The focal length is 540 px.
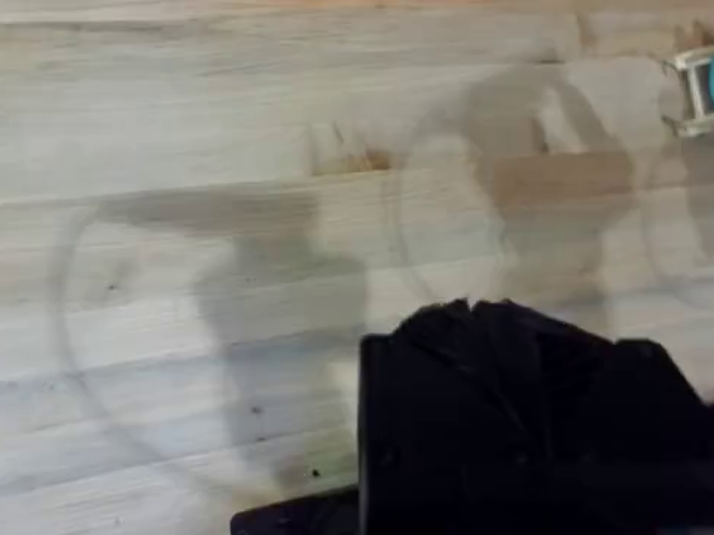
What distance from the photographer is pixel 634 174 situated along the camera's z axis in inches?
22.21

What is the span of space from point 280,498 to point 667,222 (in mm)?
480

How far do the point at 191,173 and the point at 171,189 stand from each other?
2.1 centimetres

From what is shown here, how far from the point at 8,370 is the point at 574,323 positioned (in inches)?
20.39

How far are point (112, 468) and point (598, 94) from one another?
573mm

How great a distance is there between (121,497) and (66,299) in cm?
17.3

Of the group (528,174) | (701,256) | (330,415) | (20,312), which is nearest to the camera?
(20,312)

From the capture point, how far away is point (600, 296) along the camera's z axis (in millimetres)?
561

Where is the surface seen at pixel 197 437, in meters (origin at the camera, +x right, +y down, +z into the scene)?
(-0.139, 0.148, 0.467)

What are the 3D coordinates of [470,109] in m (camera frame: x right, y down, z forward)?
(0.107, -0.150, 0.516)

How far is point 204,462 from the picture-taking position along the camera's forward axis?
469mm

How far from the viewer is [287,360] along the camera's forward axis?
0.484 metres

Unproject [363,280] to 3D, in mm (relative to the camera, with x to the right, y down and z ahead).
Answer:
(6, 12, 498)

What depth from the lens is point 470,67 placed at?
0.514 metres

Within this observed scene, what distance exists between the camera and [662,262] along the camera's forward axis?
1.897 ft

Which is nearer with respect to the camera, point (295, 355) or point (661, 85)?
point (295, 355)

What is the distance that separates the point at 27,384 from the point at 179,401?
0.119m

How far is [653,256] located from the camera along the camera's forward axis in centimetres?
57.5

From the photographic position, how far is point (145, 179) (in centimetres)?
44.7

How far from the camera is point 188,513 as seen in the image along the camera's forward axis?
468 millimetres

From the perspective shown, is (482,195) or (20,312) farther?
(482,195)

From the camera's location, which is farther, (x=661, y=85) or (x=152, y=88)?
(x=661, y=85)

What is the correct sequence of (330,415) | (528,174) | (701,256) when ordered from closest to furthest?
(330,415)
(528,174)
(701,256)
